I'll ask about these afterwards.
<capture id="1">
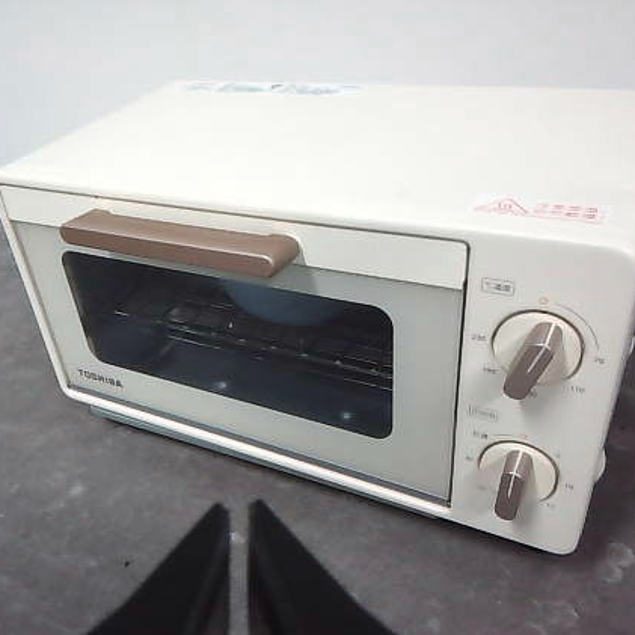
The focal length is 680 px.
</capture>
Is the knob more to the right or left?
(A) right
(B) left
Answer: A
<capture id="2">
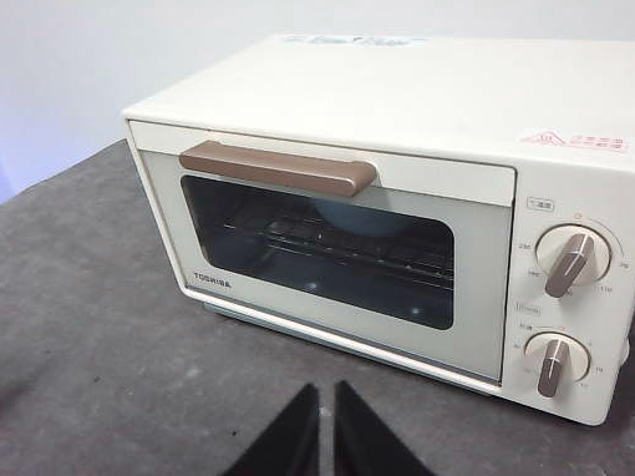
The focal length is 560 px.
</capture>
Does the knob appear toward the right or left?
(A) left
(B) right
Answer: B
